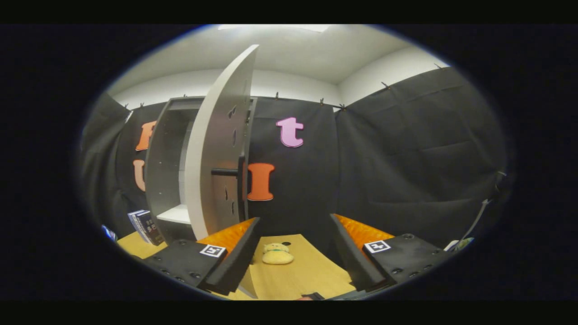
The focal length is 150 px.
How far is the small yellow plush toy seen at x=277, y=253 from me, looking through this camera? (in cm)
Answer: 59.3 cm from the camera.
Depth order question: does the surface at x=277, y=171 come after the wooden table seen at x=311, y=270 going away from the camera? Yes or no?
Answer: yes
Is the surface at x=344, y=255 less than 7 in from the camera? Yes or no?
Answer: yes
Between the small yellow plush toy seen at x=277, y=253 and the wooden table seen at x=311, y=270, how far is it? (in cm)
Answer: They're about 19.4 cm apart.
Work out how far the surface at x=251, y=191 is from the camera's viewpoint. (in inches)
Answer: The depth is 35.4 in.
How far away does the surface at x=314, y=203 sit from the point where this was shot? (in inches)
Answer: The camera is 41.0 in from the surface at x=314, y=203.
